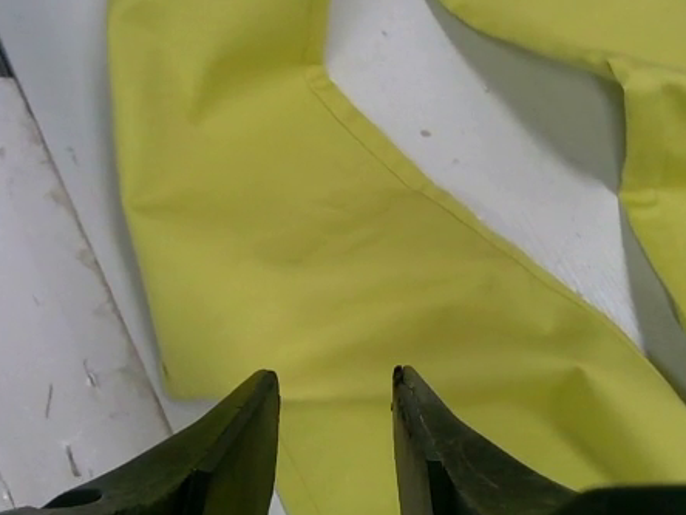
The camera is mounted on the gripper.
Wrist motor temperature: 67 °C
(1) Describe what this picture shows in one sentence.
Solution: A gripper with two dark fingers is positioned over yellow-green fabric with stitched edges, lying on a scuffed white surface.
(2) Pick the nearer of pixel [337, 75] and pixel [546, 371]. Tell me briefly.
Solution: The closer one is pixel [546, 371].
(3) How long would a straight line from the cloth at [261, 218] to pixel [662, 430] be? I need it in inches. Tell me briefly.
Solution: Estimated: 9.3 inches.
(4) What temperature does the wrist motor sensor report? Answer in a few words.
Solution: 67 °C
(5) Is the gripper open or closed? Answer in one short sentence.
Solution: The gripper is open.
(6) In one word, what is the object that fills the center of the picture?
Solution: Fabric
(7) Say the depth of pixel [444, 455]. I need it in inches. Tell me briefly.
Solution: Approximately 3.4 inches.
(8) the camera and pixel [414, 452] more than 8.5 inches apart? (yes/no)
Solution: No
